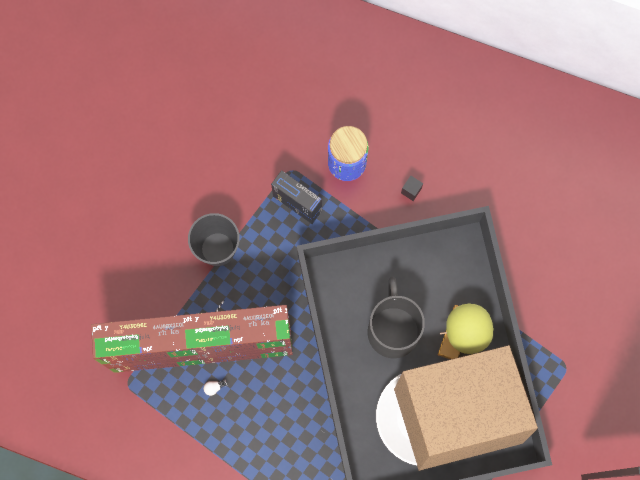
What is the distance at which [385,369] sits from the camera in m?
2.024

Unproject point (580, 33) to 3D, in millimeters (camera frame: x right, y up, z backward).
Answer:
(392, 311, -1972)

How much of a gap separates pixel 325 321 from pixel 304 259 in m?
0.116

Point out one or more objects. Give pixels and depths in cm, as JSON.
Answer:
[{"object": "mug", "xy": [395, 324], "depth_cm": 203.5}, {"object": "jar", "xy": [347, 153], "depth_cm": 197.9}]

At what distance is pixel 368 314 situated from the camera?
2042mm

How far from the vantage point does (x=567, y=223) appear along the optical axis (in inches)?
81.65

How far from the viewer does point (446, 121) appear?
83.00 inches

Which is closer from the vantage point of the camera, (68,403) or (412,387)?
(412,387)

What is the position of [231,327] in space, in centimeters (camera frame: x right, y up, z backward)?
(-12.5, -12.3, -184.4)

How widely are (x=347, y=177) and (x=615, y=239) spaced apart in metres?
0.435

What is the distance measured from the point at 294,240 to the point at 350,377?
0.234 m

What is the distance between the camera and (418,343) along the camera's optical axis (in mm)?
2033

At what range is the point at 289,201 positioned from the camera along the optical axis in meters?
2.029

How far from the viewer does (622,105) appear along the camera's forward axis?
2113mm

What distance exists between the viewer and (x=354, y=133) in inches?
78.17

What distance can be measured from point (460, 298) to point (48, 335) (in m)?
0.645

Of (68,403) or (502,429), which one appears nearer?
(502,429)
